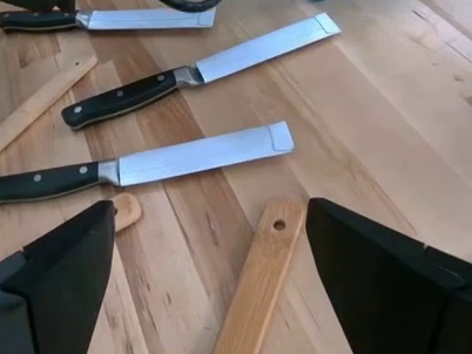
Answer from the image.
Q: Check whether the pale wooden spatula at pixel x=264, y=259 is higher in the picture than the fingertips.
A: No.
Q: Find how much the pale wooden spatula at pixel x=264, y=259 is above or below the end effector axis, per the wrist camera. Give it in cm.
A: The end-effector-frame vertical offset from the gripper line to the pale wooden spatula at pixel x=264, y=259 comes out to 8.8 cm down.
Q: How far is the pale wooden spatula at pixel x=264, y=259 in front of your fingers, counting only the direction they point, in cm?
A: The forward offset of the pale wooden spatula at pixel x=264, y=259 from the gripper's fingertips along the approach axis is 9.4 cm.
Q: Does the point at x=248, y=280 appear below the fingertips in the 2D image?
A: Yes.
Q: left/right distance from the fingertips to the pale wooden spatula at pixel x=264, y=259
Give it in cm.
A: Measured sideways from the fingers, the position of the pale wooden spatula at pixel x=264, y=259 is 3.9 cm right.
